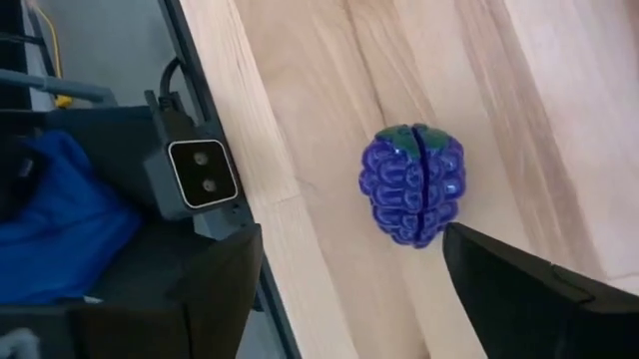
I'd like to know the width of the purple fruit.
1) 25 mm
2) 14 mm
3) 44 mm

3) 44 mm

